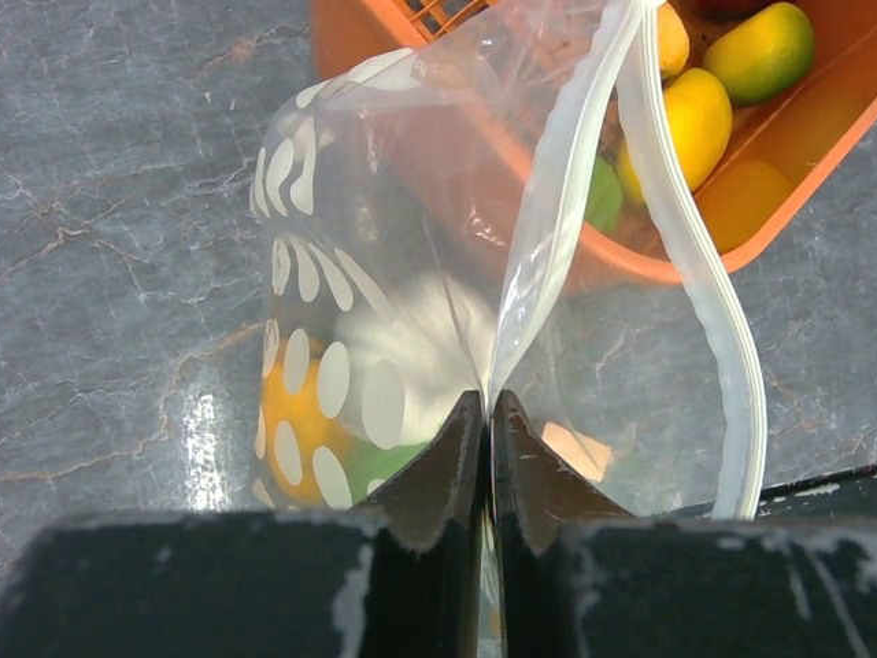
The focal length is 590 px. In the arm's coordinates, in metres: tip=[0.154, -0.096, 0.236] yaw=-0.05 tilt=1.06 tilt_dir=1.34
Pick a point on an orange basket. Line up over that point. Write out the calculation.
Orange basket: at (795, 133)
Going straight down, the gripper lands at: (375, 414)
Error right in the picture ≈ 0.218 m
Error up in the picture ≈ 0.158 m
Picture right, in the arm's axes = (cos(yaw), sin(yaw)) = (cos(-0.05), sin(-0.05)) = (0.999, -0.050)
Picture up, in the arm's axes = (-sin(yaw), cos(yaw)) = (0.050, 0.999)
Move = error right × picture right + error up × picture up = 0.218 × (0.999, -0.050) + 0.158 × (0.050, 0.999) = (0.226, 0.147) m
Goal = tip + move = (0.154, -0.096) + (0.226, 0.147) = (0.380, 0.051) m
Length of the move = √(0.226² + 0.147²) = 0.270 m
Lined up before moving (within 0.02 m)? 0.270 ≥ 0.02, so no
